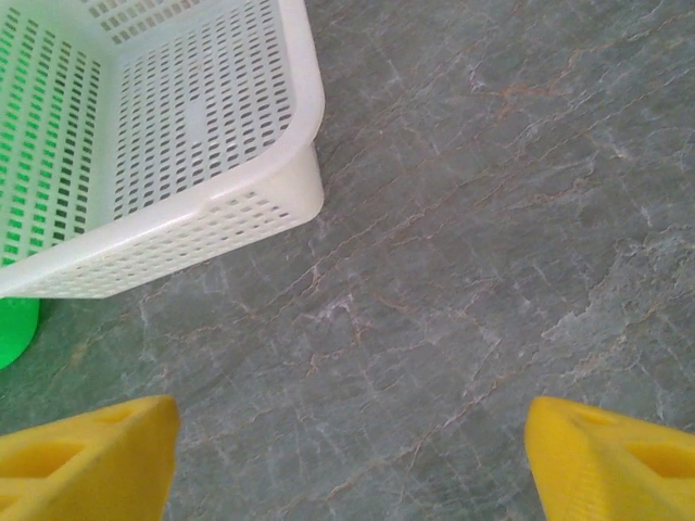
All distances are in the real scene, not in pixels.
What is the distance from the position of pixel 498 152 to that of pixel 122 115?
13.55 inches

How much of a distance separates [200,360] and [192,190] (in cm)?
13.8

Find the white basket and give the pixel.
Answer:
(174, 142)

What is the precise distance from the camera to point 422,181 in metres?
0.275

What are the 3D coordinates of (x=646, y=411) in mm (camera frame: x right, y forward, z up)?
(135, 192, -71)

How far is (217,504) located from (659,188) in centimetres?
30.1

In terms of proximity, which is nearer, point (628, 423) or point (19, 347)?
point (628, 423)

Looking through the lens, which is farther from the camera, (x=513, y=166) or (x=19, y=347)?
(x=19, y=347)

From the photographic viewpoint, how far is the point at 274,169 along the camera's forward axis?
17.9cm

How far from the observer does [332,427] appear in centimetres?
23.5

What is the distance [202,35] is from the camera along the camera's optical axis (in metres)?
0.407

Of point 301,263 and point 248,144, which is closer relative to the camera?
point 301,263

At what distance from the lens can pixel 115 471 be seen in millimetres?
70

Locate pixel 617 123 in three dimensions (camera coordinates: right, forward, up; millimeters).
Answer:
(157, 248, 79)

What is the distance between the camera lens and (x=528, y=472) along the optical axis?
19.8 cm

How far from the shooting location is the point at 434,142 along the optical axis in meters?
0.284

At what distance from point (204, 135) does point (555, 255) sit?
27.9 centimetres

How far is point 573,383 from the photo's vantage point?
0.675ft
